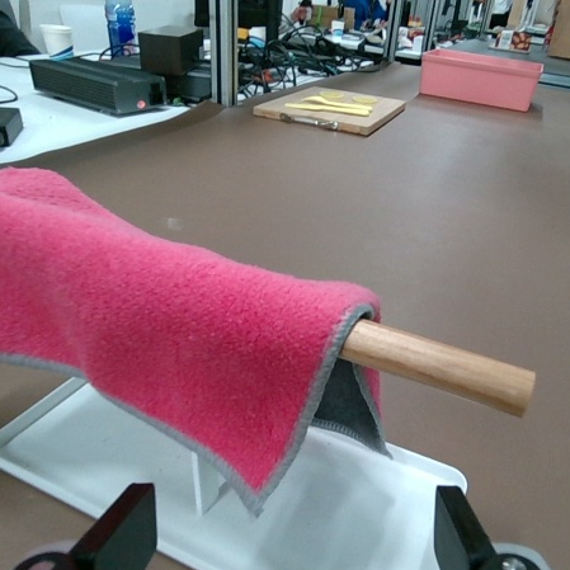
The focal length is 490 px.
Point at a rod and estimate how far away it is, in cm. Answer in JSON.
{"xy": [438, 366], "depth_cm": 15.2}
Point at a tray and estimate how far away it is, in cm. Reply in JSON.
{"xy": [337, 535], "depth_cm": 23.9}
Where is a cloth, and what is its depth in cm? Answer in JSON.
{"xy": [135, 319], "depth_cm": 18.0}
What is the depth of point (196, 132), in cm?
84.8
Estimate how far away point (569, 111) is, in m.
1.430
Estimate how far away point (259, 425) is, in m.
0.172
